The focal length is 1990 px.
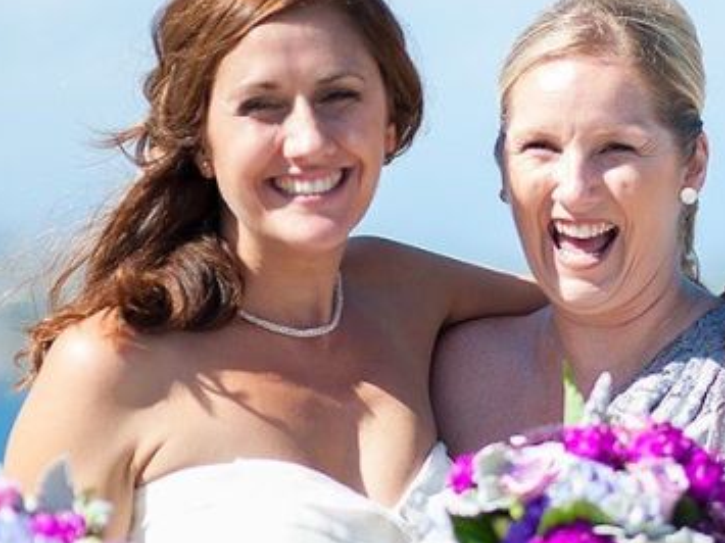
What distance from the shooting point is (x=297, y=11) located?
175 inches

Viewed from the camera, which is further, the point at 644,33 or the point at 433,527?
the point at 644,33

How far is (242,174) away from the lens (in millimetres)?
4436

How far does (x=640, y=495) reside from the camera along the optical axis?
336cm

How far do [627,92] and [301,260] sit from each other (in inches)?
36.2

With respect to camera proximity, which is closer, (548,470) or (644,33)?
(548,470)

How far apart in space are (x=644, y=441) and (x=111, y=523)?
1291mm

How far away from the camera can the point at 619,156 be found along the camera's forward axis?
13.8 feet

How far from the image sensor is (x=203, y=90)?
454 cm

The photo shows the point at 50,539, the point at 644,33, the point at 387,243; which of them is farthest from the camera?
the point at 387,243

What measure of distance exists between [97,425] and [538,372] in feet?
3.35

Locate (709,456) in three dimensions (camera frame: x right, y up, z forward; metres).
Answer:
(0.63, -0.33, 3.56)

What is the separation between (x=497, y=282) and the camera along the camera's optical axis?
5.14 m

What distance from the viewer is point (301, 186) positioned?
4.42 metres

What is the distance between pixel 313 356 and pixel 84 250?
593mm

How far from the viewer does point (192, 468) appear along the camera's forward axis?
4347 millimetres

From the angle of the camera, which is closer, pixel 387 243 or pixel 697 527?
pixel 697 527

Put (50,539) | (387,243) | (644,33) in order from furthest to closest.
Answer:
(387,243), (644,33), (50,539)

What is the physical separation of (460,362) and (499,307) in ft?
1.05

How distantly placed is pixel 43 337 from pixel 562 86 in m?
1.31

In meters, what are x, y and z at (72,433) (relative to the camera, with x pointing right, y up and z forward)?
(-0.61, -0.35, 4.32)

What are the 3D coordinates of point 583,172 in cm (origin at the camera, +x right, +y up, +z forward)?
(46, 21, 416)

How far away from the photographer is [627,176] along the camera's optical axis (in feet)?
13.7
